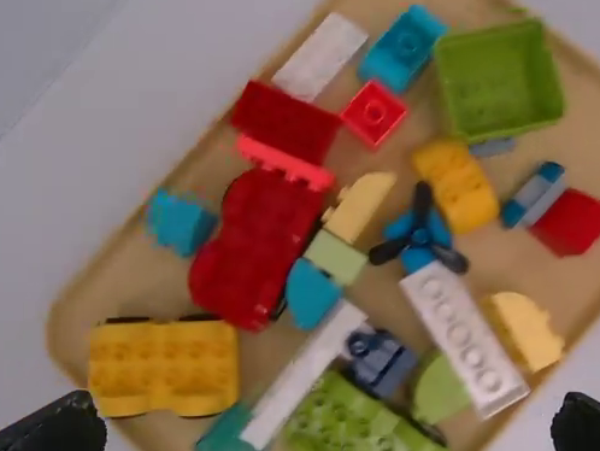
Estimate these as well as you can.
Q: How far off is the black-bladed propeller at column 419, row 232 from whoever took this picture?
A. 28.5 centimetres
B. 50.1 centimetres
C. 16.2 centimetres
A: A. 28.5 centimetres
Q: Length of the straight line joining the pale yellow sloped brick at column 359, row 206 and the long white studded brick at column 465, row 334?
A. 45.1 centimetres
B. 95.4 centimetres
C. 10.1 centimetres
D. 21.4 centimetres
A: C. 10.1 centimetres
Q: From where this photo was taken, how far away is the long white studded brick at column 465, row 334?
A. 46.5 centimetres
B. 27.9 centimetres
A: B. 27.9 centimetres
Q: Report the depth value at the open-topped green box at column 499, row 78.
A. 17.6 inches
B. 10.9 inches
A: B. 10.9 inches
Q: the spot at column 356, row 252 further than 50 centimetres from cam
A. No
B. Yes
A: A. No
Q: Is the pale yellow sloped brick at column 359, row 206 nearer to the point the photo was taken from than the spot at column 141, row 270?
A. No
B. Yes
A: B. Yes
